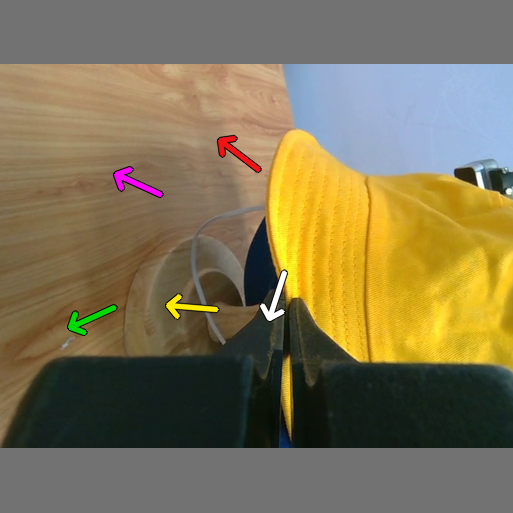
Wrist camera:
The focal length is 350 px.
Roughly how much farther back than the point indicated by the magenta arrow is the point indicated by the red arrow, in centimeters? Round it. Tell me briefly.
Just about 14 cm.
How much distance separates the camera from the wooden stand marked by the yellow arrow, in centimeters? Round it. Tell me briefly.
Maybe 26 cm.
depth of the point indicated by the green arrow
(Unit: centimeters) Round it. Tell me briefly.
22 cm, roughly.
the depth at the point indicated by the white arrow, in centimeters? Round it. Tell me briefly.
It's about 11 cm away.
